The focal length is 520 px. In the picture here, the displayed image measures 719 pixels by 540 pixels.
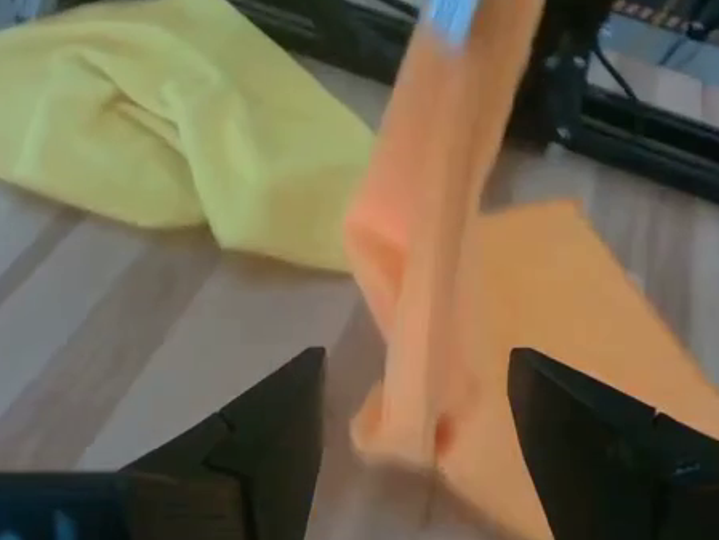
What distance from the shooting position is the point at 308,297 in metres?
0.32

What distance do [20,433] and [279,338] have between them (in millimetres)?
133

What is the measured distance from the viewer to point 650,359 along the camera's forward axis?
309 mm

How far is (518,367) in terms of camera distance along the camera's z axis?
10.0 cm

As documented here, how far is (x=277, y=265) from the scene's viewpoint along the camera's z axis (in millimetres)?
327

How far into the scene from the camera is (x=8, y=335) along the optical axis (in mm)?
279

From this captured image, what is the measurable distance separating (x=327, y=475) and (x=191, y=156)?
20.7 centimetres

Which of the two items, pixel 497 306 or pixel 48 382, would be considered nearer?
pixel 48 382

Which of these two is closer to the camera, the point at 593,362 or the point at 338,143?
the point at 593,362

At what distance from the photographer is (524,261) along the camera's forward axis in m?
0.34

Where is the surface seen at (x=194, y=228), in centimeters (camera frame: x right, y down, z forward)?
(-10.5, -2.6, 33.4)

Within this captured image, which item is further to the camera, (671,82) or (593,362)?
(671,82)

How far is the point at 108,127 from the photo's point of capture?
1.180ft

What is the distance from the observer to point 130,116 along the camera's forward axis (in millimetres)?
373

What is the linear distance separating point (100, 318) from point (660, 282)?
0.36 meters

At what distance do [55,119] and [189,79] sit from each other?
9.1 cm

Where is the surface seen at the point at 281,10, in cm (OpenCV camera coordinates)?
(-6.9, -22.9, 46.4)
